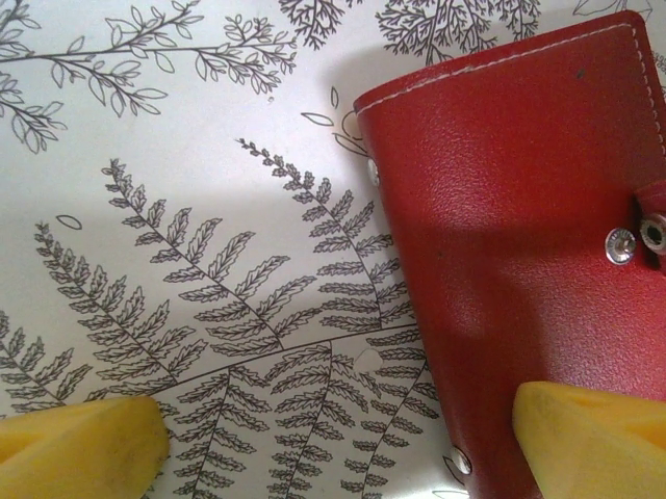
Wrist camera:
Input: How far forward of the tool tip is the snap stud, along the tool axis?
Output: Approx. 15 mm
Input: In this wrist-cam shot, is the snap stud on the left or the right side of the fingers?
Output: Right
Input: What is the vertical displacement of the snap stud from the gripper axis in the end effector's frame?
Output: Up: 32 mm
